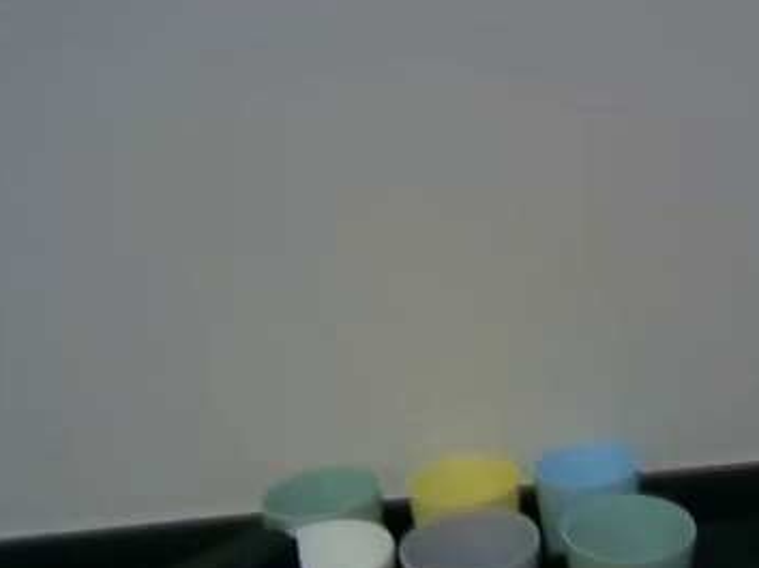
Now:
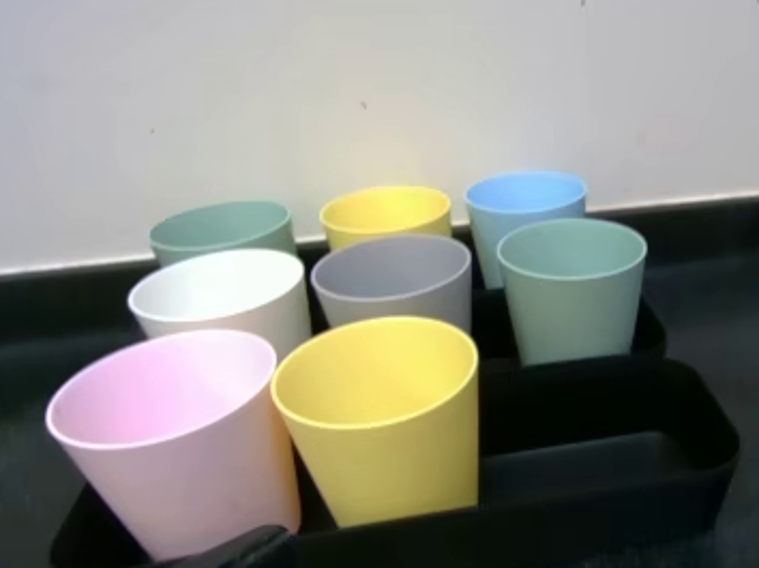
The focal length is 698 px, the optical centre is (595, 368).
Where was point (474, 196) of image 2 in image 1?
[542, 469]
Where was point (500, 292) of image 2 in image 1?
[562, 560]
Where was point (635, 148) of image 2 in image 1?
[683, 420]
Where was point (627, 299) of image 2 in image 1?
out of view
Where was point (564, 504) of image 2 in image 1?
out of view
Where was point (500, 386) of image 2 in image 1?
out of view
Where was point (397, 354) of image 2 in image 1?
out of view
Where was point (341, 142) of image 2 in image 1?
[429, 418]
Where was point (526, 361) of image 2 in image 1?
out of view
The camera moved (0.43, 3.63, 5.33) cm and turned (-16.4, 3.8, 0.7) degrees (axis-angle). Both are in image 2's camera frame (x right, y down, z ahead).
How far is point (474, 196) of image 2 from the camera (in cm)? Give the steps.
Same point in image 1: (542, 469)
Lens distortion: small
Corrected for the turn = (542, 469) rotated by (16.4, -3.8, -0.7) degrees = (495, 269)
Disparity in y = 269 − 196 = 73 px
Pixels from centre = 269 − 368 = -99 px
Depth = (focal length × move down − pixels from centre × move ahead) / disparity = (698 × 3.63 − (-99) × 5.33) / 73 = (2533.74 − (-527.67)) / 73 = 3061.41 / 73 = 41.9 cm
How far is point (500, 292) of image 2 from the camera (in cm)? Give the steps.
Same point in image 1: (562, 560)
Lens distortion: small
Corrected for the turn = (562, 560) rotated by (16.4, -3.8, -0.7) degrees = (518, 357)
Disparity in y = 357 − 292 = 65 px
Pixels from centre = 357 − 368 = -11 px
Depth = (focal length × move down − pixels from centre × move ahead) / disparity = (698 × 3.63 − (-11) × 5.33) / 65 = (2533.74 − (-58.63)) / 65 = 2592.37 / 65 = 39.9 cm
